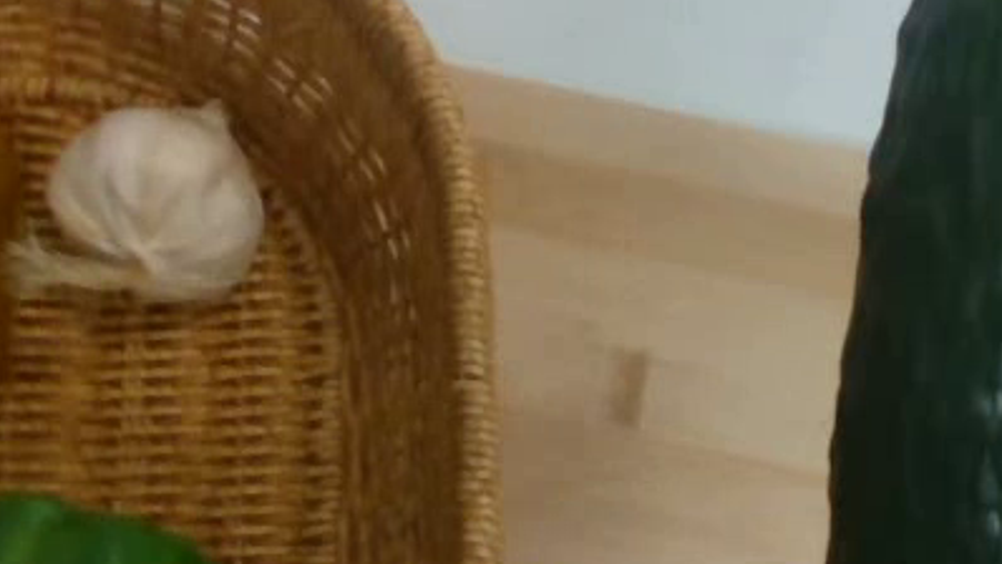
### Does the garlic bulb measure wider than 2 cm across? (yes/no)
Yes.

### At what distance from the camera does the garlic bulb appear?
About 36.3 cm.

